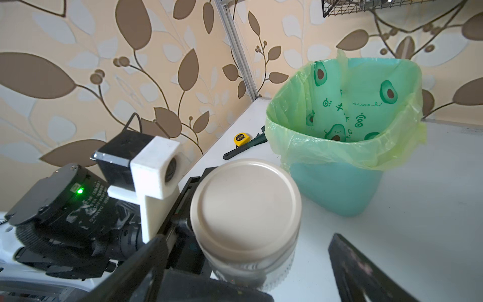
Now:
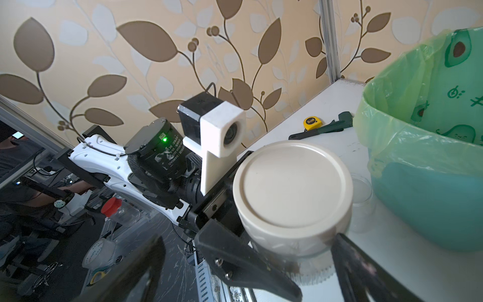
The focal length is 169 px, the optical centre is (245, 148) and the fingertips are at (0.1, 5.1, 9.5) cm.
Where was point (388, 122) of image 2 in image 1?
[284, 132]
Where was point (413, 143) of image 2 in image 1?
[302, 145]
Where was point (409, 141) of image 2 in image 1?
[299, 145]
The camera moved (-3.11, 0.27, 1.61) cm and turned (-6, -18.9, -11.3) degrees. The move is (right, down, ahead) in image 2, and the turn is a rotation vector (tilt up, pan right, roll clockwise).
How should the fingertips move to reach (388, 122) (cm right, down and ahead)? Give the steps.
In image 1: (284, 132)
Lens distortion: small
Corrected for the turn = (284, 132) rotated by (6, 18.9, 11.3) degrees = (356, 126)
Parallax in x = 356 - 388 = -32 px
Pixels from centre = 356 - 245 = 111 px
Depth = (focal length · move right - pixels from centre · move ahead) / parallax = (169 · (-3.11) - 111 · 1.61) / (-32) = (-525.59 - 178.71) / (-32) = -704.3 / (-32) = 22.0 cm
Right of the camera ≈ 18.5 cm
Down from the camera ≈ -3.1 cm
From the fingertips = (right, down, depth) - fingertips = (18.5, -3.1, 22.0) - (0.1, 5.1, 9.5) = (18.4, -8.2, 12.5) cm
Would the fingertips close on that exact spot? no
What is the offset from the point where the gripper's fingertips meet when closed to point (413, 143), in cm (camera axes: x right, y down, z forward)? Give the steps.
In image 1: (302, 145)
Lens distortion: small
Corrected for the turn = (302, 145) rotated by (6, 18.9, 11.3) degrees = (376, 145)
Parallax in x = 376 - 413 = -37 px
Pixels from centre = 376 - 245 = 131 px
Depth = (focal length · move right - pixels from centre · move ahead) / parallax = (169 · (-3.11) - 131 · 1.61) / (-37) = (-525.59 - 210.91) / (-37) = -736.5 / (-37) = 19.9 cm
Right of the camera = (x - centre x) · depth / focal length = (413 - 245) · 19.9 / 169 = 19.8 cm
Down from the camera = (y - centre y) · depth / focal length = (143 - 148) · 19.9 / 169 = -0.6 cm
From the fingertips = (right, down, depth) - fingertips = (19.8, -0.6, 19.9) - (0.1, 5.1, 9.5) = (19.7, -5.7, 10.4) cm
Would the fingertips close on that exact spot? no
